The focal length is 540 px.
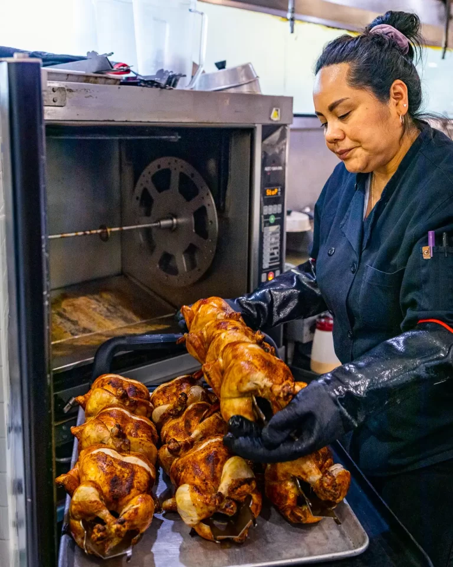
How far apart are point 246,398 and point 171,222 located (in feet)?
4.35

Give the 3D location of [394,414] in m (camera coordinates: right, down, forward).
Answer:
(0.45, 0.35, 1.46)

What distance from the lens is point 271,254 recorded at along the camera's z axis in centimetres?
217

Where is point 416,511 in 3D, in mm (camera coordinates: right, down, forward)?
(502, 601, 1435)

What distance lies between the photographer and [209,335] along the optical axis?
1.39 meters

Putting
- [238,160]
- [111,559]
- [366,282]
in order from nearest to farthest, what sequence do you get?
[111,559] → [366,282] → [238,160]

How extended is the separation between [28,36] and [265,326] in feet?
5.35

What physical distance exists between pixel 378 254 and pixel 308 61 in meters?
2.53

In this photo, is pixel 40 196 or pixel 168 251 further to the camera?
pixel 168 251

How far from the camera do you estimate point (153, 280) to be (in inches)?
102

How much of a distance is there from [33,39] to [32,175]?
6.28 feet

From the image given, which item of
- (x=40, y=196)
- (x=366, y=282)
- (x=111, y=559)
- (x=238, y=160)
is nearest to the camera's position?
(x=40, y=196)

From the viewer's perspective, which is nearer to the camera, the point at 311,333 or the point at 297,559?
the point at 297,559

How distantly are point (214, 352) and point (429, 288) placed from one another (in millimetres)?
517

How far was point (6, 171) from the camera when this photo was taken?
0.75m

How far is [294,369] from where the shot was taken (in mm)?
2744

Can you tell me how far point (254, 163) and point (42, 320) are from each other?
1407 mm

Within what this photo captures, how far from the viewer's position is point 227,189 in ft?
7.14

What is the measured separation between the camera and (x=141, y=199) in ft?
8.26

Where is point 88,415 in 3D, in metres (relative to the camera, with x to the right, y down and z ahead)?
(-0.35, 0.33, 1.37)

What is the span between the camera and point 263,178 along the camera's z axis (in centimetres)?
208

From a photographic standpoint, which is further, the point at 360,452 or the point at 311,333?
the point at 311,333

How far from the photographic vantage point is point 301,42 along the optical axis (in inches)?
136
